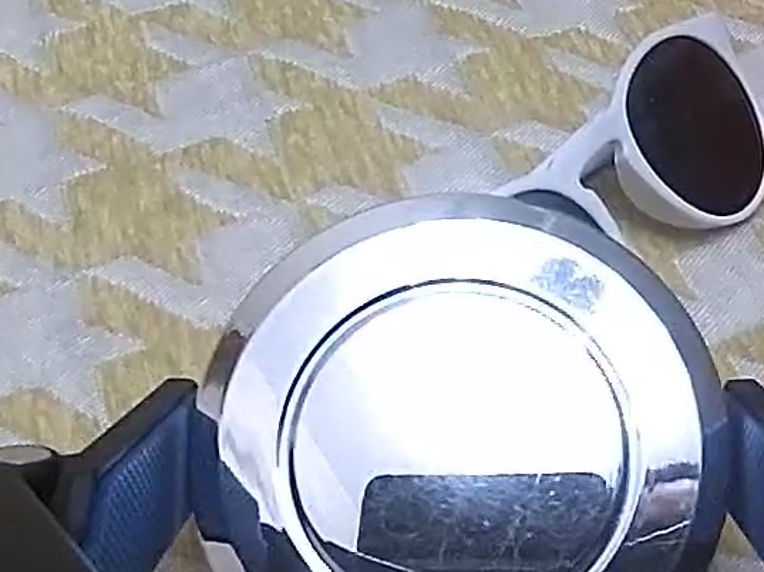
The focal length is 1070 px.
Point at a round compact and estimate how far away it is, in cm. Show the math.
Position in the image: (467, 413)
Endpoints: (218, 446), (719, 440)
Span in pixels = √((719 - 218)² + (446 - 440)²) = 501 px
Physical span ≈ 6.6 cm
Distance = focal length · physical span / span in pixels = 1070 · 6.6 / 501 = 14.1 cm
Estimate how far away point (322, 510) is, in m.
0.128
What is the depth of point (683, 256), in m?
0.214
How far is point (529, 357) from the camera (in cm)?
13.7
